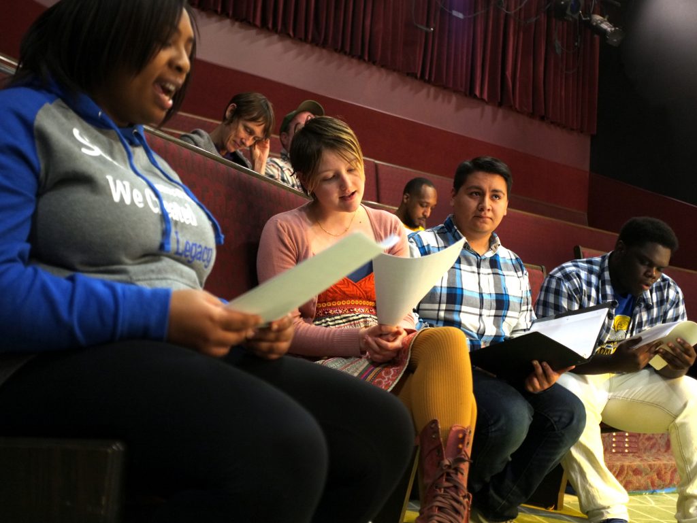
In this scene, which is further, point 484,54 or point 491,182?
point 484,54

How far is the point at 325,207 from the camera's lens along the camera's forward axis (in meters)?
1.29

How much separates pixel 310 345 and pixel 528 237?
242 cm

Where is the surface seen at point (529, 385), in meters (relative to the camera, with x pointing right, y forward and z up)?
(0.36, 1.41, -0.25)

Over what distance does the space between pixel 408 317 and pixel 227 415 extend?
74cm

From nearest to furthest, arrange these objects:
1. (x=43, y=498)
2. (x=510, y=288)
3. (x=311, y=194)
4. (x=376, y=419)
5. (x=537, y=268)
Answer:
(x=43, y=498)
(x=376, y=419)
(x=311, y=194)
(x=510, y=288)
(x=537, y=268)

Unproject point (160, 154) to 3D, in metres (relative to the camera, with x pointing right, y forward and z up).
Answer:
(-0.28, 1.04, 0.16)

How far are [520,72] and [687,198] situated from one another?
50.8 inches

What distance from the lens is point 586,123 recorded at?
4727mm

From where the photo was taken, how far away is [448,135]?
4.24 metres

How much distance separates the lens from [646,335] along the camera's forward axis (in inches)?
65.8

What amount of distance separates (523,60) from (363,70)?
3.82ft

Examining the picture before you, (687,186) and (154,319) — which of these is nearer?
(154,319)

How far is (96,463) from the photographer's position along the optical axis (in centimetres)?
53

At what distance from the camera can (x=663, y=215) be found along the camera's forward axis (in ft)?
13.4

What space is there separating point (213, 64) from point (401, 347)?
2.69 metres

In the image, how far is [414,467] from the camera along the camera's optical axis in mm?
1193

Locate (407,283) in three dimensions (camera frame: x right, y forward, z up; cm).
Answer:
(8, 91, -3)

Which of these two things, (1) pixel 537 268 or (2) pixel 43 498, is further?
(1) pixel 537 268

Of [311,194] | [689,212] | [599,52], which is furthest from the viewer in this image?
[599,52]

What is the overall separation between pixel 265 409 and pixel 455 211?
118 cm

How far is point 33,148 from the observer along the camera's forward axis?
0.59 m

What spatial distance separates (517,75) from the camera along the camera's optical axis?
14.8ft
